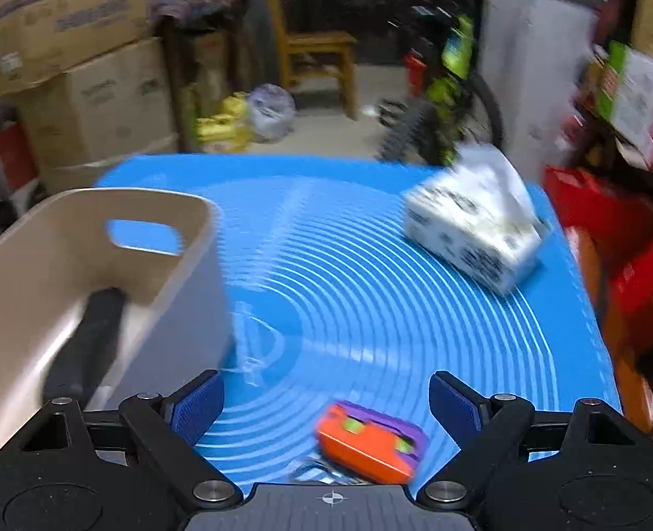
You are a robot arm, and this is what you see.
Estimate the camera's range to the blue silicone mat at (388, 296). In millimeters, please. It's about 356 mm away.
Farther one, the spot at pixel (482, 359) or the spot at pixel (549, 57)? The spot at pixel (549, 57) is further.
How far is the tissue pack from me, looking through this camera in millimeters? Approximately 344 mm.
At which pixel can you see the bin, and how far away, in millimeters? (46, 254), 299 mm
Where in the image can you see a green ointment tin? The camera can't see the green ointment tin from here.
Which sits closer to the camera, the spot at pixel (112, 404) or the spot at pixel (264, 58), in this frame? The spot at pixel (112, 404).
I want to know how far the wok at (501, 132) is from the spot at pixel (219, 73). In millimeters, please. The camera can't see the wok from here.
